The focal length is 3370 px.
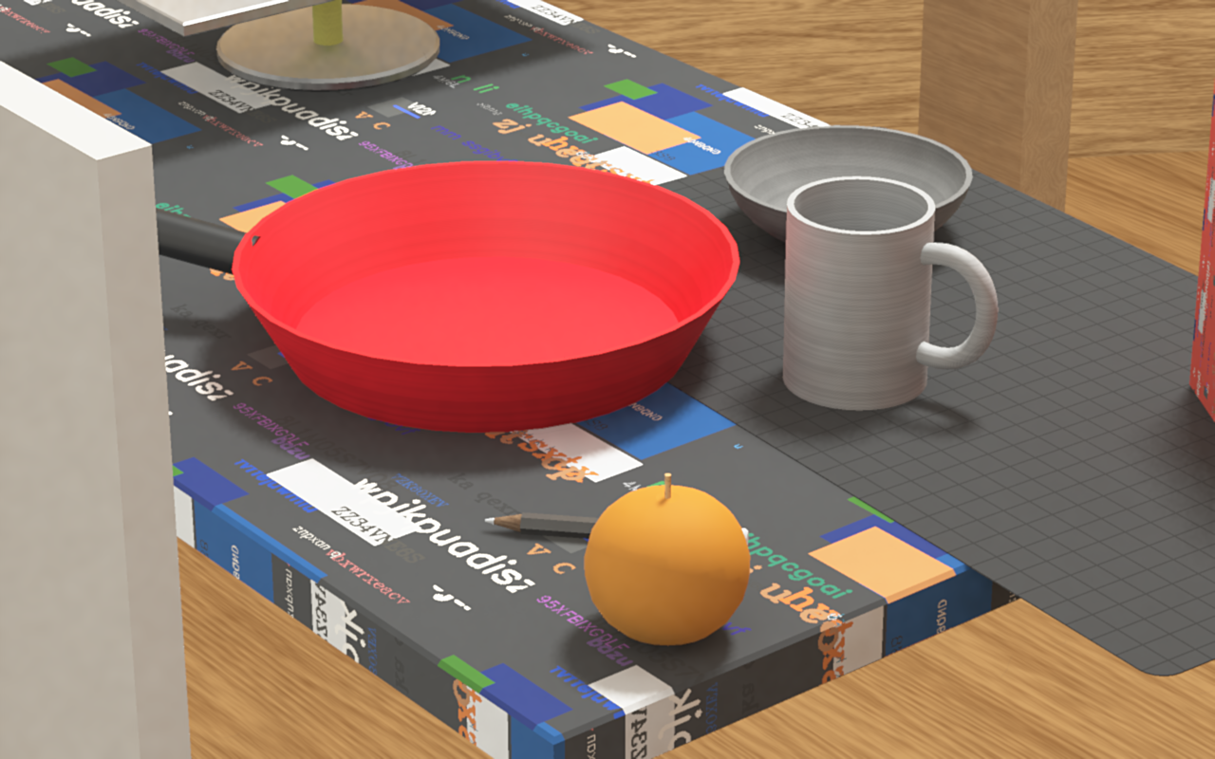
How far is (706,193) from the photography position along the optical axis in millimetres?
1784

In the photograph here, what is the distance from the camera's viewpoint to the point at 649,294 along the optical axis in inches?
65.25

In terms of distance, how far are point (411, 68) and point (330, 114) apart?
2.82 inches

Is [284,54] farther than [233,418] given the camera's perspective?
Yes

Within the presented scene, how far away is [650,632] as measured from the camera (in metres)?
1.338

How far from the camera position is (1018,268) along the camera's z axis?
5.564 feet

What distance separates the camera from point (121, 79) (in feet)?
6.359

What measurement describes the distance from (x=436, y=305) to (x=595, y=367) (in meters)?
0.160

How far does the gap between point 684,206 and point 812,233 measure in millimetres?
146

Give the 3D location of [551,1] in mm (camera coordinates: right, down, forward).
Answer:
(-67, -446, 3972)

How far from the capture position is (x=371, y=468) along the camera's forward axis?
1.501 metres

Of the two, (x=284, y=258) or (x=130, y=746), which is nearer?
(x=130, y=746)

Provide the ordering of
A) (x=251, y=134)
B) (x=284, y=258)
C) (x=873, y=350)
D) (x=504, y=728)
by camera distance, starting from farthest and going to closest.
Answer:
1. (x=251, y=134)
2. (x=284, y=258)
3. (x=873, y=350)
4. (x=504, y=728)

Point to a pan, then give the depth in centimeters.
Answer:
[476,289], 166.3 centimeters

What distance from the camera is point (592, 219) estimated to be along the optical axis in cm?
168.9

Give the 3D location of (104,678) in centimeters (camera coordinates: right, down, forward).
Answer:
(-17.3, 10.3, 115.9)

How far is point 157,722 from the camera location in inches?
45.42

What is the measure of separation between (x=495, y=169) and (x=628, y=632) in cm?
41.8
